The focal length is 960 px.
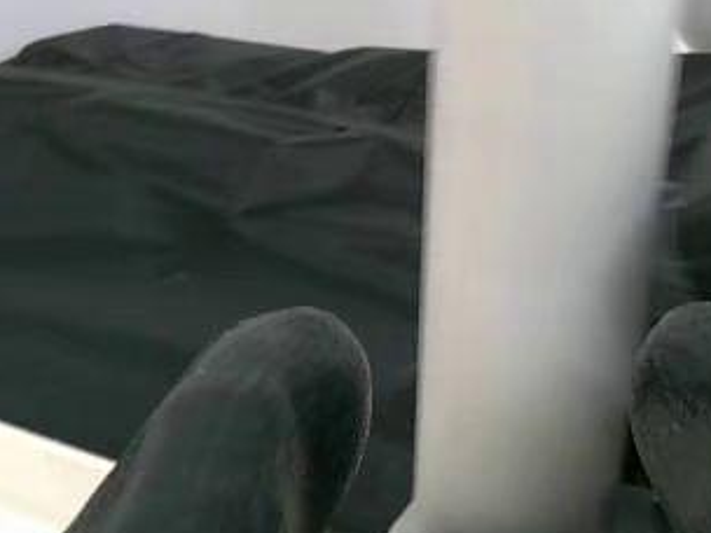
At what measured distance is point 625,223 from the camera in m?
0.135

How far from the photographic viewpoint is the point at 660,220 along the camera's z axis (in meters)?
0.141

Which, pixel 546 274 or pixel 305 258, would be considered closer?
pixel 546 274

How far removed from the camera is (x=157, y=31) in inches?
26.82

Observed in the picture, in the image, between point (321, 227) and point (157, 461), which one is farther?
point (321, 227)

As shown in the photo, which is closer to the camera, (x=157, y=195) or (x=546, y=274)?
(x=546, y=274)

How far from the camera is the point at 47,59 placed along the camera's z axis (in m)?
0.633

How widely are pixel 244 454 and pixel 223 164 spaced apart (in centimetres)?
39.8

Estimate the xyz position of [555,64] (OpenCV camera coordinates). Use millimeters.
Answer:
(29, -29, 134)

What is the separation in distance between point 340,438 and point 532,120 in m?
0.060

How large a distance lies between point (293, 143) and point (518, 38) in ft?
1.105

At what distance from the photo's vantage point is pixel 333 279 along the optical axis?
37.1 centimetres

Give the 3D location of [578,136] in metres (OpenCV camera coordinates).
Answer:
(0.032, -0.018, 0.133)

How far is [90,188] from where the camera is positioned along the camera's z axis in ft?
1.461

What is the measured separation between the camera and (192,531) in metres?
0.062

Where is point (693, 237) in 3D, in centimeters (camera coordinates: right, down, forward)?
(4.6, -0.4, 12.5)

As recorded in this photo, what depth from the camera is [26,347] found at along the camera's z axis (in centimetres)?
33.7

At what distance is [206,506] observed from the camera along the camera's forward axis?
6.4 cm

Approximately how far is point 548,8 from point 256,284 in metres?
0.249

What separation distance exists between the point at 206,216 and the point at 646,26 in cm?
30.0

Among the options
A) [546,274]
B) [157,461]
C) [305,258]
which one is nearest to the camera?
[157,461]

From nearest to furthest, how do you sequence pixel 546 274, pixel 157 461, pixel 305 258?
pixel 157 461
pixel 546 274
pixel 305 258

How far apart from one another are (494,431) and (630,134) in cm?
5.0
